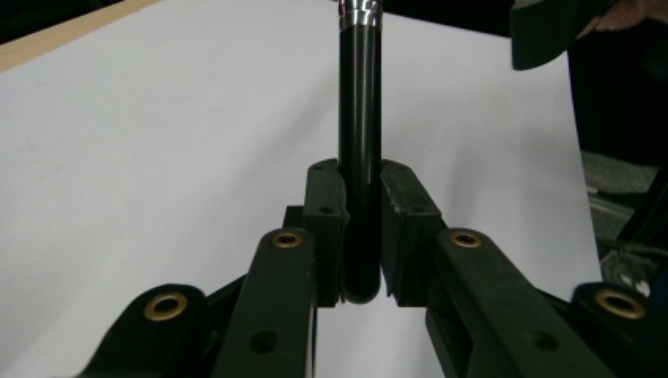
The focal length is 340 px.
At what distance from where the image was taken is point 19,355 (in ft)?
0.502

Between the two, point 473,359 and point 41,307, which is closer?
point 473,359

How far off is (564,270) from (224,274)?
0.206 m

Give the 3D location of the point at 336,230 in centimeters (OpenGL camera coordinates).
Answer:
(0.1, -1.0, -7.9)

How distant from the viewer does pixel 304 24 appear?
0.438 metres

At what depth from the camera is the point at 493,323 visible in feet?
0.169

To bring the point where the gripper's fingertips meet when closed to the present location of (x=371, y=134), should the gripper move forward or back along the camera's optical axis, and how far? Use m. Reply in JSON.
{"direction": "back", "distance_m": 0.019}

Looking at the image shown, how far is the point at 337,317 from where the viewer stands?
0.179 meters

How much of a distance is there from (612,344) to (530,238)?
0.194m

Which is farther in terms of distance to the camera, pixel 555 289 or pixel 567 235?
pixel 567 235

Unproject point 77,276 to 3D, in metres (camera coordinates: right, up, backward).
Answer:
(-0.136, -0.046, -0.180)

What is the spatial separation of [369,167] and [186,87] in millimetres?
278

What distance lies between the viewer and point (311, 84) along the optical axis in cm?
33.7

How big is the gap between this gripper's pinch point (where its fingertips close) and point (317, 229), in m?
0.036

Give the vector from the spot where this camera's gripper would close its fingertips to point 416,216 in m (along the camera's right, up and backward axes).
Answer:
(0.009, -0.004, 0.033)

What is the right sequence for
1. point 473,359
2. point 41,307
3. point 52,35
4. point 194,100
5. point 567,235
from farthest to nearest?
point 52,35 > point 194,100 > point 567,235 > point 41,307 > point 473,359

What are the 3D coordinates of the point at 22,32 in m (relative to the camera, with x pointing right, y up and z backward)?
(-0.808, 0.408, -0.884)

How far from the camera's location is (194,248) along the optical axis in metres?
0.199

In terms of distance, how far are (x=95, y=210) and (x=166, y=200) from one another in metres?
0.041

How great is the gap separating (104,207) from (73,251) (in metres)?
0.033

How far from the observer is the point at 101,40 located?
36.1 cm

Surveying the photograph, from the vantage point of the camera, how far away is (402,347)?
17.1 cm

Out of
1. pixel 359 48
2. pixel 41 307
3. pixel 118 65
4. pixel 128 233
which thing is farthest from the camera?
pixel 118 65

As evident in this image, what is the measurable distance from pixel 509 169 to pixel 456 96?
10.7cm

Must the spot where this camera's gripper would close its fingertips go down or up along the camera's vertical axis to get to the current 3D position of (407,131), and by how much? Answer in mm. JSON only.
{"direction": "up", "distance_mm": 52}

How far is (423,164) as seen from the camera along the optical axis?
0.269 metres

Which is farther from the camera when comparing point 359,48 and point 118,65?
point 118,65
